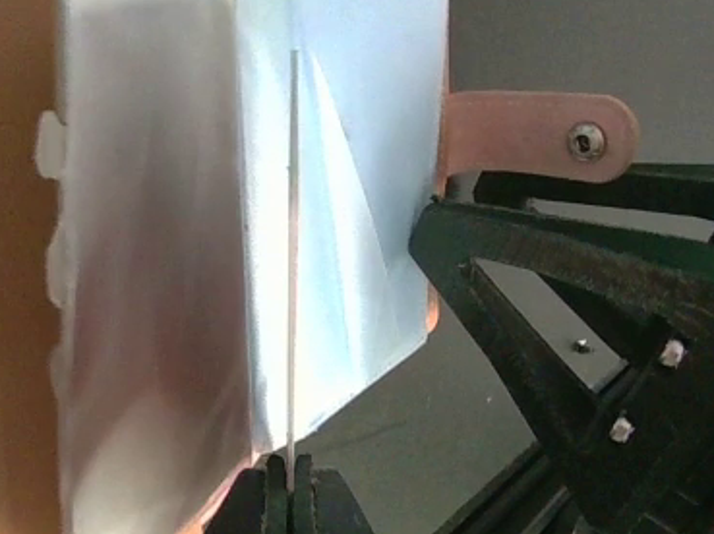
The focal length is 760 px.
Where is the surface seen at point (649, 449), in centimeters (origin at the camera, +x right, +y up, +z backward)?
(5.7, -3.6, -15.6)

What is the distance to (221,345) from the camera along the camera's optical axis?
12.4 centimetres

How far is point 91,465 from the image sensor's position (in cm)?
10.1

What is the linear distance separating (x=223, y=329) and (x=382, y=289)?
0.054 meters

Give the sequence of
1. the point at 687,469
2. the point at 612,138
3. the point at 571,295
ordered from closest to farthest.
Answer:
the point at 687,469
the point at 612,138
the point at 571,295

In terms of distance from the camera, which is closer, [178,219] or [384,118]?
[178,219]

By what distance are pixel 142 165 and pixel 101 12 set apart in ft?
0.066

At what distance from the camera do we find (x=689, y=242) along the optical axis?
148 mm

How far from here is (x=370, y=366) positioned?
0.572 feet

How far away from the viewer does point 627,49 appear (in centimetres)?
32.3

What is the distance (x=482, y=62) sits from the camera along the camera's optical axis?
214 mm

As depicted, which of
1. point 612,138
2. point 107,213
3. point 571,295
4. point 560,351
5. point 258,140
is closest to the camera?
point 107,213

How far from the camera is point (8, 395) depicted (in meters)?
0.100

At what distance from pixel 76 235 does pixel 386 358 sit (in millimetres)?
102

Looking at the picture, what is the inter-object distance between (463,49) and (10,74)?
13.8 cm

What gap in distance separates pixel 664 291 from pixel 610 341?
0.220 feet

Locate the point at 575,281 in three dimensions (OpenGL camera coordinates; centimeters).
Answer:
(4.4, -0.3, -15.8)

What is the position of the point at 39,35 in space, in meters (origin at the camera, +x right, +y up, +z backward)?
(-0.041, 0.030, -0.093)

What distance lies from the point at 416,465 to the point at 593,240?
0.104 metres

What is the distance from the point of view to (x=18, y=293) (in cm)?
9.8

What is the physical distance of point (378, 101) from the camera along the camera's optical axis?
15.3 cm

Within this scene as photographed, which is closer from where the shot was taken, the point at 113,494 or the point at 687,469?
the point at 113,494

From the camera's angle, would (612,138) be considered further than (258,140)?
Yes
